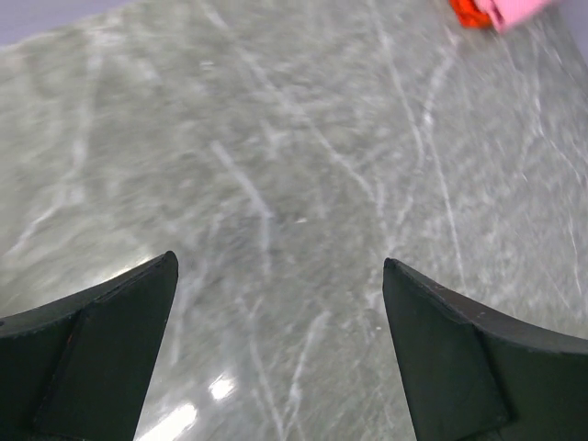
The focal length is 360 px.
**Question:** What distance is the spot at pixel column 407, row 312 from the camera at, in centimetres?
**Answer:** Close to 11.8 centimetres.

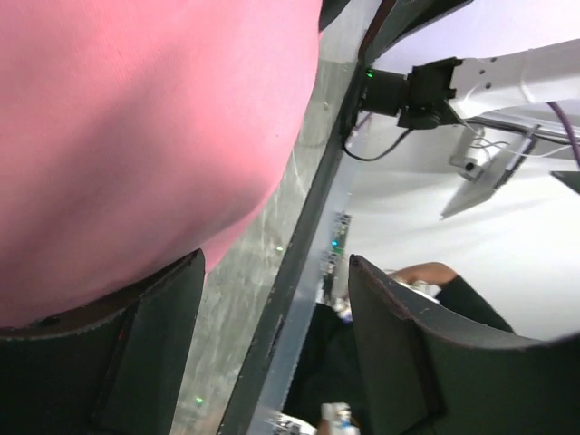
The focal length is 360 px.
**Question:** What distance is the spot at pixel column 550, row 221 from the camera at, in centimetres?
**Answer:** Close to 120.9 centimetres.

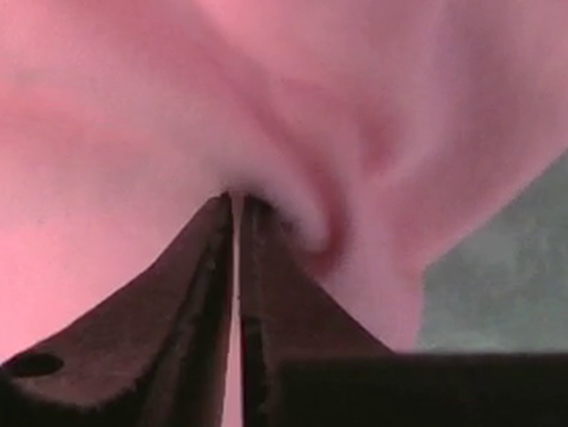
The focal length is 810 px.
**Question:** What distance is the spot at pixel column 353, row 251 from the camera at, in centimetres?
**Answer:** Close to 15.5 centimetres.

